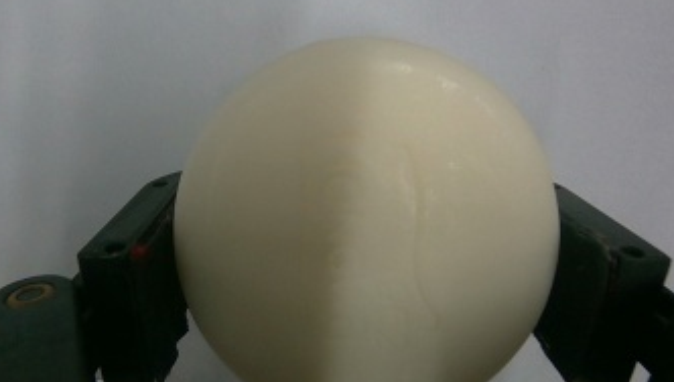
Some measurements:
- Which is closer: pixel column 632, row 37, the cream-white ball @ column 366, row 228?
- The cream-white ball @ column 366, row 228.
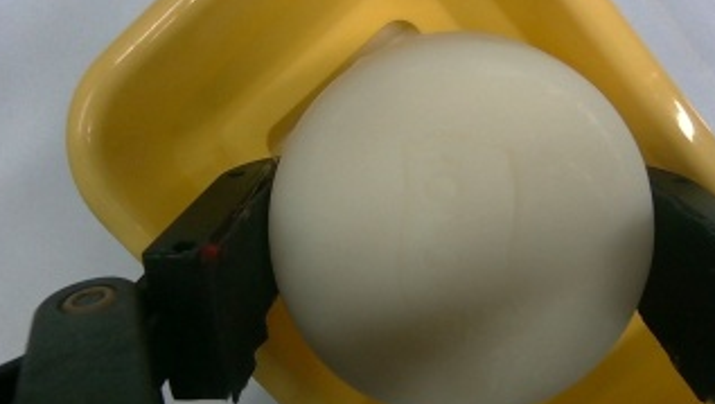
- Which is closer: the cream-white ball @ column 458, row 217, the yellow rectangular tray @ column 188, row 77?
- The cream-white ball.
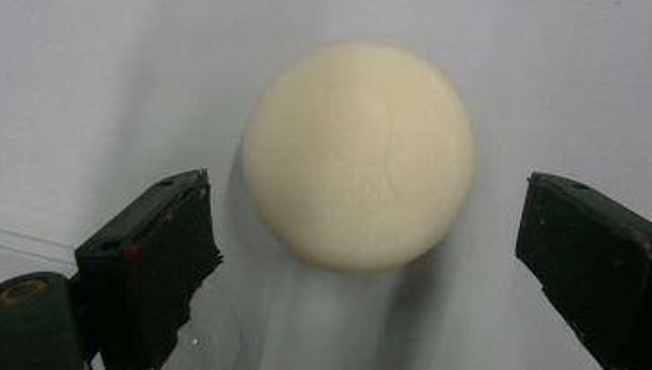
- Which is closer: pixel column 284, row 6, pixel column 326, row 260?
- Pixel column 326, row 260.
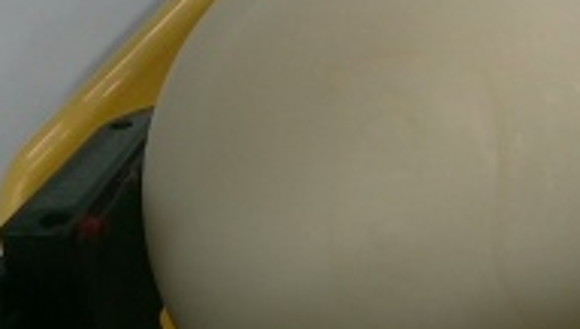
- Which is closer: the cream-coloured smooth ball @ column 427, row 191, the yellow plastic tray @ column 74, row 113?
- The cream-coloured smooth ball.
